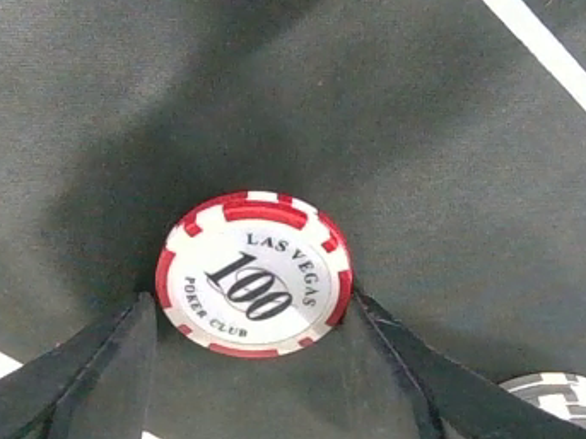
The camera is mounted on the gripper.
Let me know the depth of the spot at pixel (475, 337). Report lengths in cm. Approx. 15.7 centimeters
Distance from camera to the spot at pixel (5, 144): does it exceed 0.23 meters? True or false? False
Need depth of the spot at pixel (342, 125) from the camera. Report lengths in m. Approx. 0.125 meters
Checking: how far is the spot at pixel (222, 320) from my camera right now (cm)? Approx. 14.2 centimeters
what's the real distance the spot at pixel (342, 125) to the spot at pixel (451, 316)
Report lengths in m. Approx. 0.055 meters
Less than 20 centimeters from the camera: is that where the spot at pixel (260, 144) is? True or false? True
